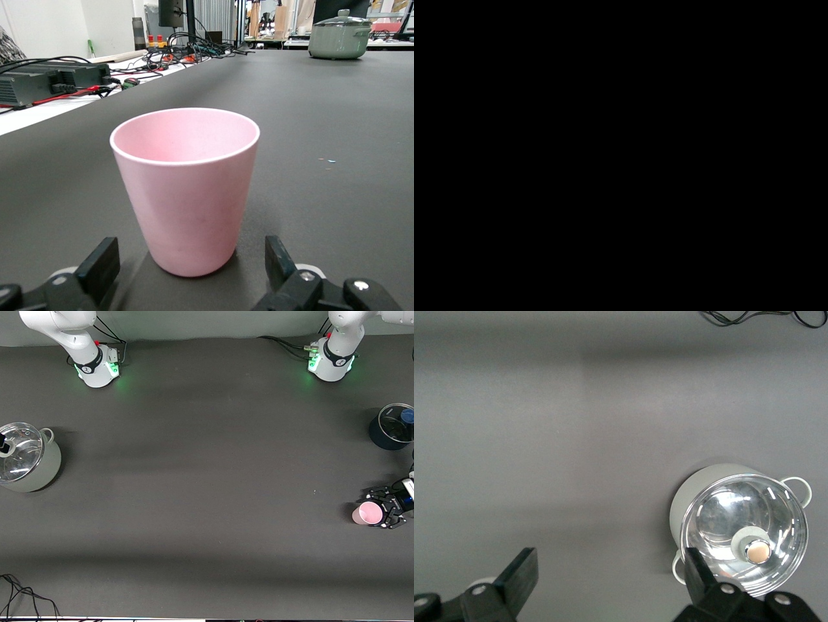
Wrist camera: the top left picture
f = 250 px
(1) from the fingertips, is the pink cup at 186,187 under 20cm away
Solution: yep
